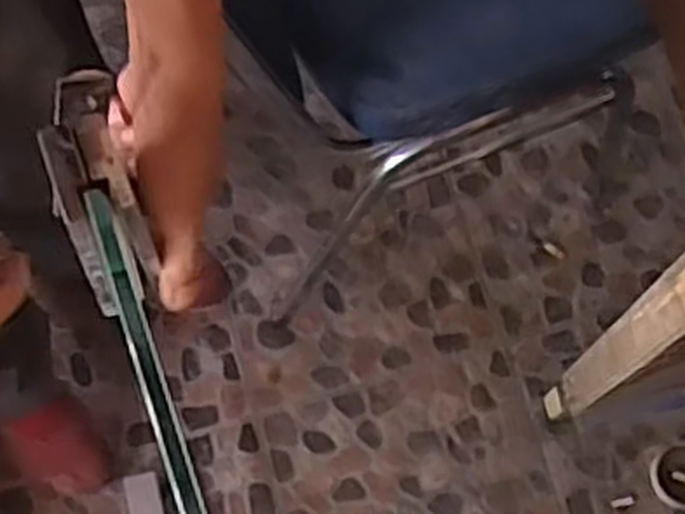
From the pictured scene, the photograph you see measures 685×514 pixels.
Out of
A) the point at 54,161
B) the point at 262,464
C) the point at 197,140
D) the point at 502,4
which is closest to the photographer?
the point at 54,161

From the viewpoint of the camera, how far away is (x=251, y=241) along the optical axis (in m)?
1.376

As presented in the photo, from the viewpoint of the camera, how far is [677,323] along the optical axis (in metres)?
0.766

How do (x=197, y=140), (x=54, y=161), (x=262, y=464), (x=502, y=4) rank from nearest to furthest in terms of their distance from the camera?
(x=54, y=161) < (x=197, y=140) < (x=502, y=4) < (x=262, y=464)

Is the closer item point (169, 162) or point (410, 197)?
point (169, 162)

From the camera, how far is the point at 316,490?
50.35 inches

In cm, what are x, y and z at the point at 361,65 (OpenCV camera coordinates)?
(1.8, -17.9, 96.4)

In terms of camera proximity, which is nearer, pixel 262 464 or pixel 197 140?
pixel 197 140

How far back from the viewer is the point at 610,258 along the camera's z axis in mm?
1403

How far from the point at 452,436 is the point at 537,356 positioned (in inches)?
6.01

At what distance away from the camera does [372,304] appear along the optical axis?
135.4cm

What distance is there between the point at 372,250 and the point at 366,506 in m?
0.336

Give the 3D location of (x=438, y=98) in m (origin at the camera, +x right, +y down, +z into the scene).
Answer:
(0.089, -0.147, 0.950)

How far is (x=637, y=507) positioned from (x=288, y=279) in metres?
0.534

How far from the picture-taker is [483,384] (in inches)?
51.83

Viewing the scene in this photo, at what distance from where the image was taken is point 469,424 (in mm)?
1300

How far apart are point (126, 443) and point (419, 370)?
0.376 metres

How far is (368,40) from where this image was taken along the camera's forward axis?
0.967 metres

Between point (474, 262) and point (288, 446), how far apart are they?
1.142ft

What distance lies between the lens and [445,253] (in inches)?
54.21

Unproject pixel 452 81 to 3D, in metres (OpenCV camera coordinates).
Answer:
(0.101, -0.162, 0.945)

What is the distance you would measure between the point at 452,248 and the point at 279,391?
0.299 m

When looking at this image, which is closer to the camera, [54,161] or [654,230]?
[54,161]
